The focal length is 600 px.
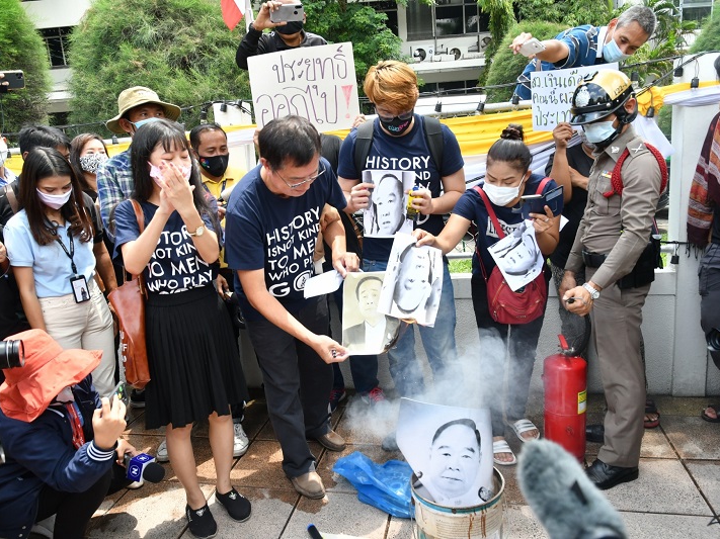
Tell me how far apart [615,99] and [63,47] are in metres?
32.8

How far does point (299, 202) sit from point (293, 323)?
665 mm

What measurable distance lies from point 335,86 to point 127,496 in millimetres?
3005

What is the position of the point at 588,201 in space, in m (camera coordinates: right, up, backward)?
(1.33, 0.39, -3.49)

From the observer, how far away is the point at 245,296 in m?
3.28

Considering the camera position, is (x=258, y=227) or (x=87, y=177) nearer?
(x=258, y=227)

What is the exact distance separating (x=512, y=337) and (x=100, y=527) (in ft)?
8.65

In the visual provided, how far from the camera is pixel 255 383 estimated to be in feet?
16.6

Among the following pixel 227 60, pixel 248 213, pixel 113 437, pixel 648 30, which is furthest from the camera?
pixel 227 60

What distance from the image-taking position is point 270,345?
3.29 meters

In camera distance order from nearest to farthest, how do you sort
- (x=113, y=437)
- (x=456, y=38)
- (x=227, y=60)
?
1. (x=113, y=437)
2. (x=227, y=60)
3. (x=456, y=38)

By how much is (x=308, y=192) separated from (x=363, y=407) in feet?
6.15

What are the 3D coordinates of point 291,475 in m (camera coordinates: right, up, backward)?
(-0.40, -1.20, -3.49)

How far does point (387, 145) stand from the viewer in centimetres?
364

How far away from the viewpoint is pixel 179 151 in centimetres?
294

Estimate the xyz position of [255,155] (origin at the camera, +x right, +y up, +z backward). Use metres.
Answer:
(-1.11, 1.21, -6.35)

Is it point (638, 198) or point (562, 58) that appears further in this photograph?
point (562, 58)

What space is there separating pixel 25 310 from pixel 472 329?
3.01 metres

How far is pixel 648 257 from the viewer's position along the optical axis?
10.8 ft

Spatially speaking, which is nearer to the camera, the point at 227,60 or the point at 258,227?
the point at 258,227

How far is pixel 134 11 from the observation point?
21.7 metres

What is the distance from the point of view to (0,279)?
128 inches

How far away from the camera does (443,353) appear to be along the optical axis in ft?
12.4
